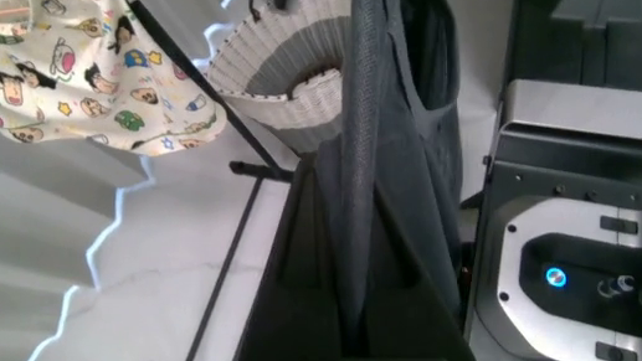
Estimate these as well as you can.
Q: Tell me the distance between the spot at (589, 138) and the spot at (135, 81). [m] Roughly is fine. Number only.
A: 0.57
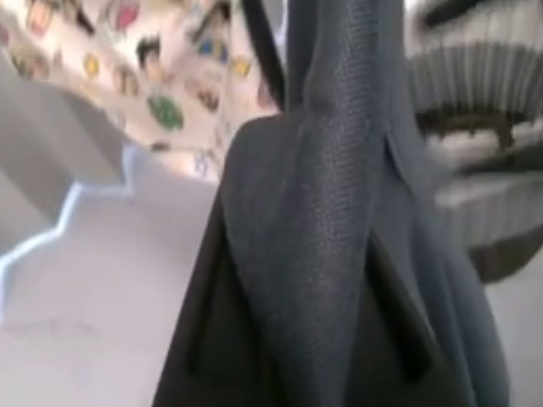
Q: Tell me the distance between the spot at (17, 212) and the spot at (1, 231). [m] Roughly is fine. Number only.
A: 0.06
